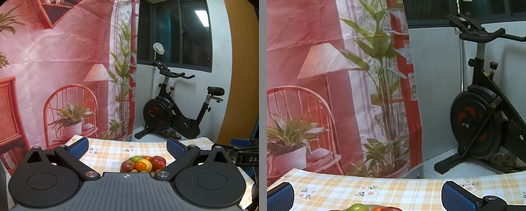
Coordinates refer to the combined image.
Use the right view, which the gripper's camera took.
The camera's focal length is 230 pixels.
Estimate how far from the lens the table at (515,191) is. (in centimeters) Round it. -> About 49 cm
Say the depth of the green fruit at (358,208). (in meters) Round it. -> About 0.45 m
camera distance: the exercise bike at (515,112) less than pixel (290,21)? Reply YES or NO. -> NO
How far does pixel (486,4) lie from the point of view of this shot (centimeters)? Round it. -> About 162 cm
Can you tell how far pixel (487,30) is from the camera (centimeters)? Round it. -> About 149 cm
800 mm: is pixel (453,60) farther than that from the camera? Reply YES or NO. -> YES
